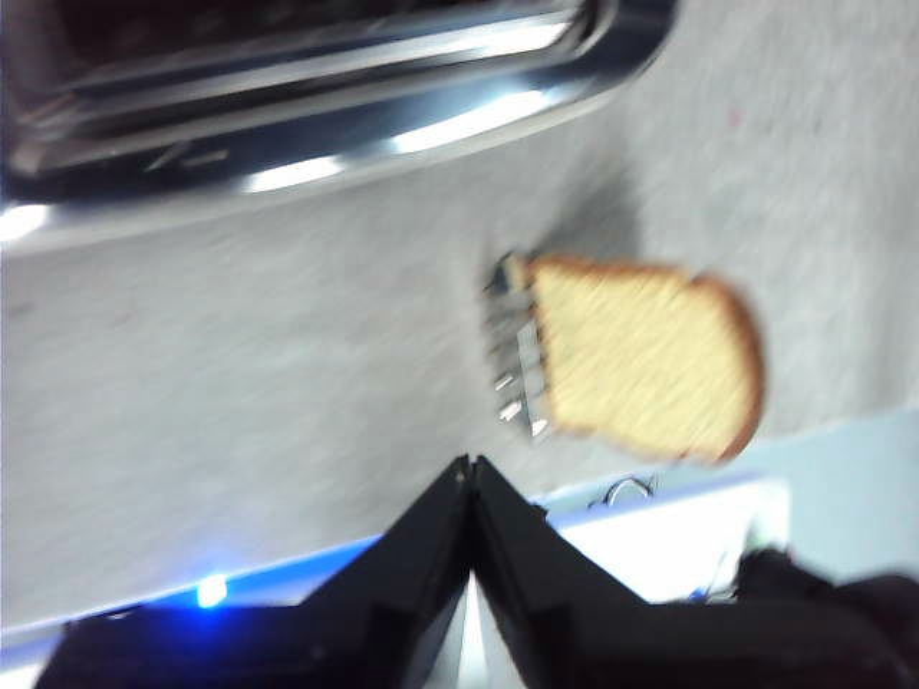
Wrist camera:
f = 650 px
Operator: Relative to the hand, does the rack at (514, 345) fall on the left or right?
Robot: Right, I think.
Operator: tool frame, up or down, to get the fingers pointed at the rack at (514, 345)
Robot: Move the gripper down.
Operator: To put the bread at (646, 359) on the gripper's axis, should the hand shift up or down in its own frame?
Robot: Shift down.
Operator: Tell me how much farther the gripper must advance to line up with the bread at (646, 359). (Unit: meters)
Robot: The bread at (646, 359): 0.219 m.
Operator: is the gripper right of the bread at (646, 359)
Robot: no
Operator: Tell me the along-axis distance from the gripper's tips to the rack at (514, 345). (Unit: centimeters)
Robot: Roughly 27.7 cm.
